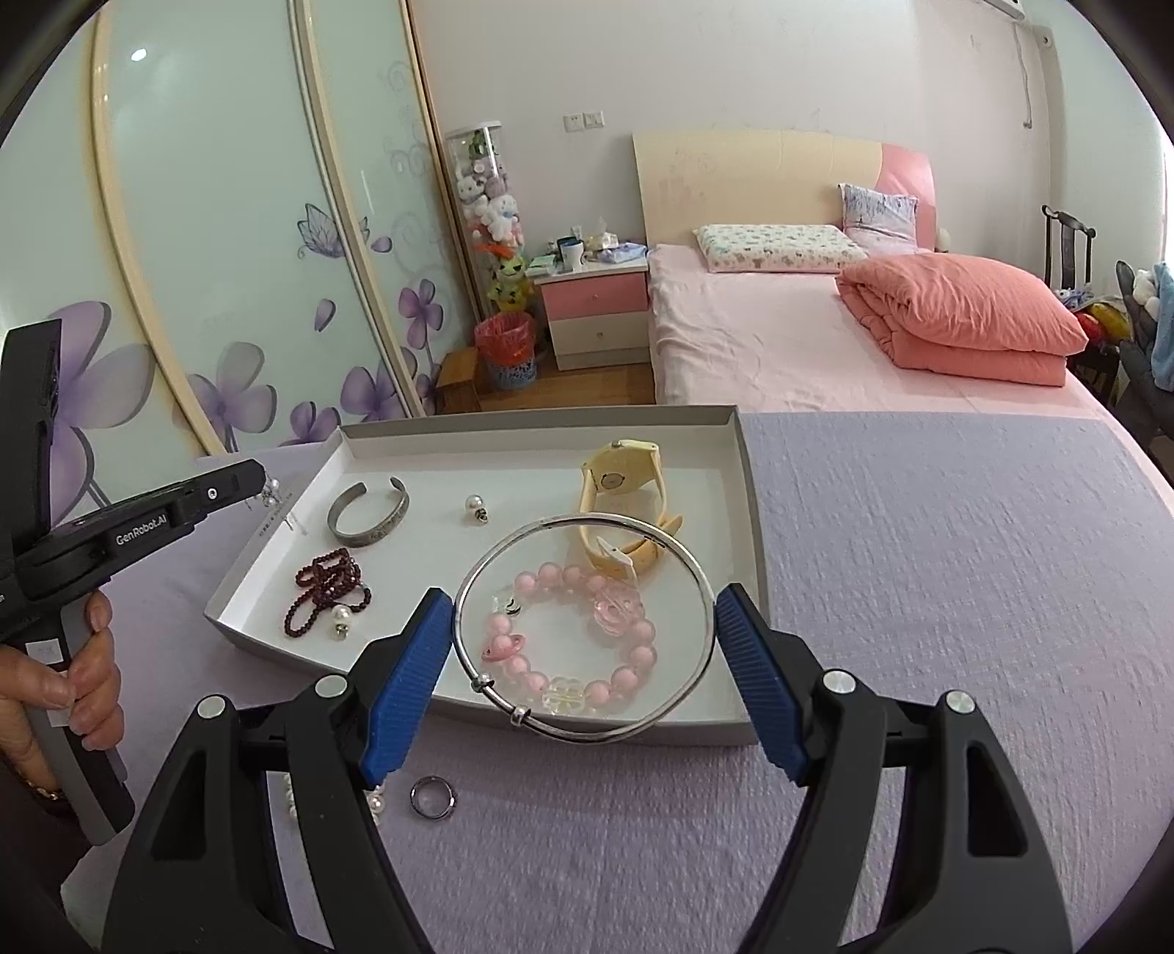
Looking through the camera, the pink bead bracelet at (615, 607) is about 214 mm away.
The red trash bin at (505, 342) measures 234 mm across.
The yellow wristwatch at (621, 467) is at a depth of 267 mm.
